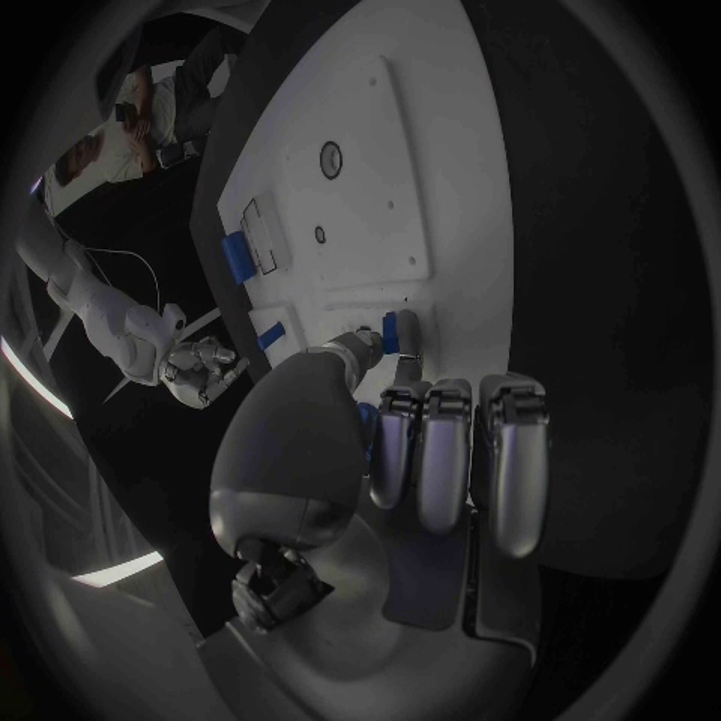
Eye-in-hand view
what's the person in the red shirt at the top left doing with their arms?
the shirt is actually white, and their arms are bent in front of them.
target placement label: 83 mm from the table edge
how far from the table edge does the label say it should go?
83 mm
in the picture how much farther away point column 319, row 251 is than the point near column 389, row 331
Approx. 2.4 cm.
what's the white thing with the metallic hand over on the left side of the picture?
it's a white robot arm.
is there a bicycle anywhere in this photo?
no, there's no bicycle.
